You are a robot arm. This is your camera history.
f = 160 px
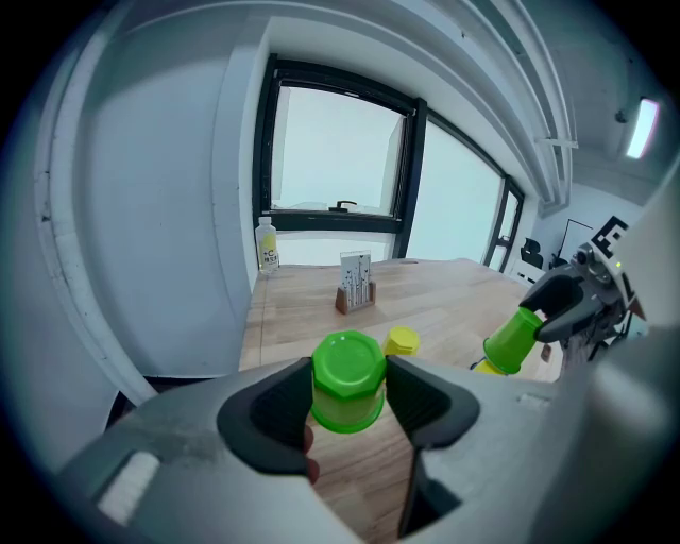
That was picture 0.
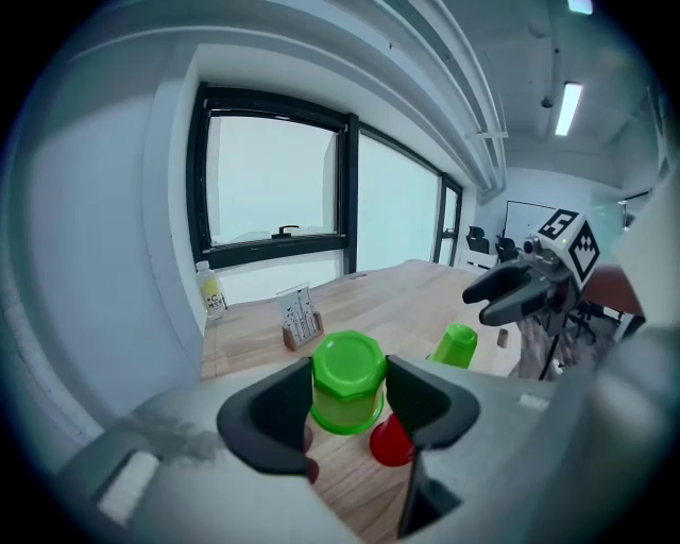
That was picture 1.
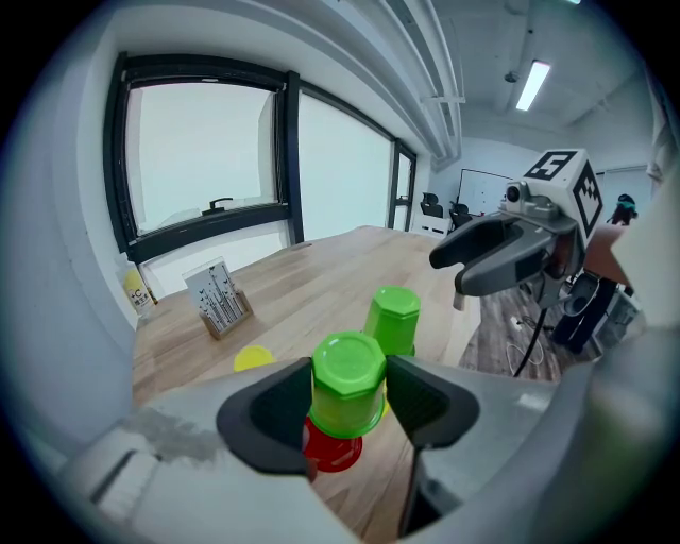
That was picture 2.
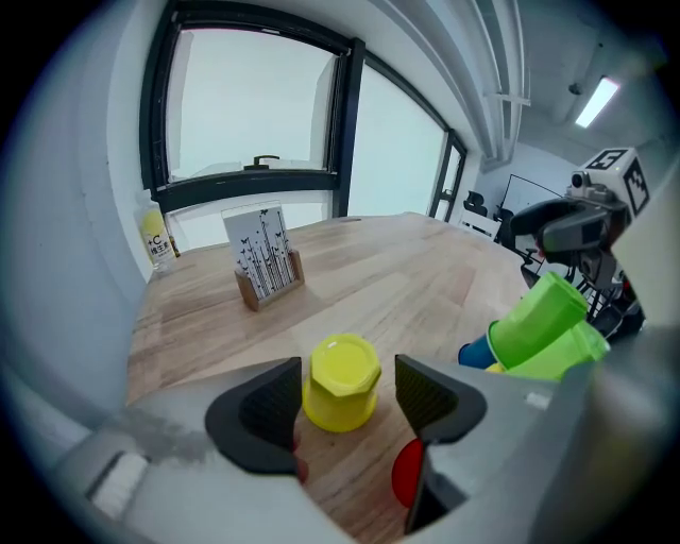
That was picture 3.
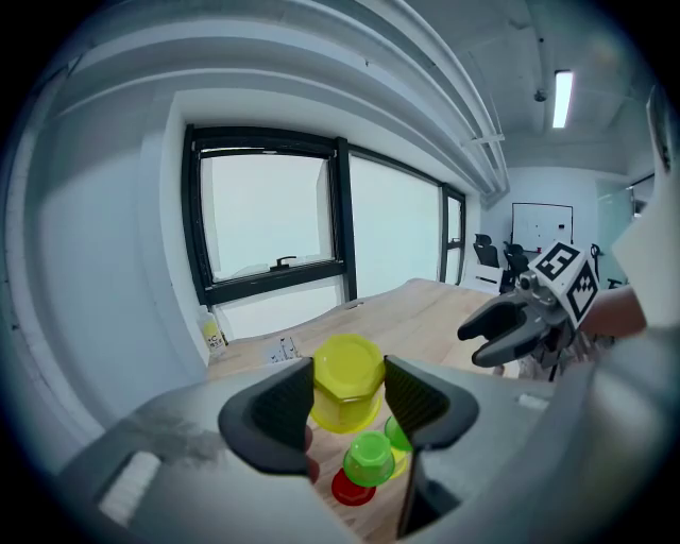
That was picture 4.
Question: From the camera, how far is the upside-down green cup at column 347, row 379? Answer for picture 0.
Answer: Somewhere near 8.4 cm.

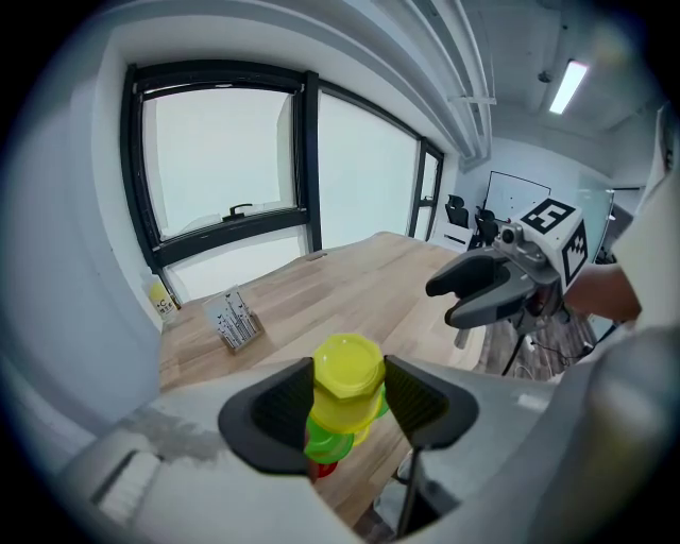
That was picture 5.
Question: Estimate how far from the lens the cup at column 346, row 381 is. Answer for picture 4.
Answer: Around 8.6 cm.

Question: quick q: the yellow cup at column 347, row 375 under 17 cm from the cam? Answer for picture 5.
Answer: yes

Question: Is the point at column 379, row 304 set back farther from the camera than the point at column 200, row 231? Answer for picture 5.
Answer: no

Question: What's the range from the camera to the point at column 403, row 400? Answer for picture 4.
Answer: Close to 6.9 cm.

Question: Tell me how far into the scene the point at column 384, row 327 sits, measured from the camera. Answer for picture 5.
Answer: Looks like 41.0 cm.

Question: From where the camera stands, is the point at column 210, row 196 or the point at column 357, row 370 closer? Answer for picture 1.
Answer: The point at column 357, row 370 is nearer.

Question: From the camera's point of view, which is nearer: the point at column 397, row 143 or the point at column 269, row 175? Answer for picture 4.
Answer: The point at column 269, row 175.

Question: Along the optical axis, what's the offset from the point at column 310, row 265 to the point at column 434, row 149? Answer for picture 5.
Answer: 104.3 cm, approximately.

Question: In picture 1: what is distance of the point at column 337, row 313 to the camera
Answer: Maybe 51.6 cm.

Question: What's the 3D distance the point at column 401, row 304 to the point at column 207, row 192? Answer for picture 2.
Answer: Roughly 97.6 cm.

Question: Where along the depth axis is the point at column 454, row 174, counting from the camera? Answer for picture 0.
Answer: Depth: 104.2 cm.

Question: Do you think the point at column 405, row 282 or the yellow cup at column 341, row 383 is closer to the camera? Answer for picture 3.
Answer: The yellow cup at column 341, row 383.

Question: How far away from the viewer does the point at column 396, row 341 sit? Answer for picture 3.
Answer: 19.9 cm, roughly.

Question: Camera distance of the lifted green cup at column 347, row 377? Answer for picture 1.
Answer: I'd say 8.4 cm.

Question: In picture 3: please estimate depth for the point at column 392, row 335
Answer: Roughly 20.8 cm from the viewpoint.

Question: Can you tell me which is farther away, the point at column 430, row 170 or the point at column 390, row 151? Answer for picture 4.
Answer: The more distant is the point at column 430, row 170.

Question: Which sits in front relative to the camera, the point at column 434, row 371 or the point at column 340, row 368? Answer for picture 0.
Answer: The point at column 434, row 371, by the look of it.

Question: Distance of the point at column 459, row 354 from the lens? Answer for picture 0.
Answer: I'd estimate 27.2 cm.

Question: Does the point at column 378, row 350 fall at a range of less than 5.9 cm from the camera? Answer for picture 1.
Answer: no

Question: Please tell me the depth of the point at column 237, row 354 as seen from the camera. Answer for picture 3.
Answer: Its depth is about 16.2 cm.

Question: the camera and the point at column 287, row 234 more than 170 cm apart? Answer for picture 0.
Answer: no

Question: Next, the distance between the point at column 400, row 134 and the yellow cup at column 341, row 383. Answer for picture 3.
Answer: Close to 154.2 cm.

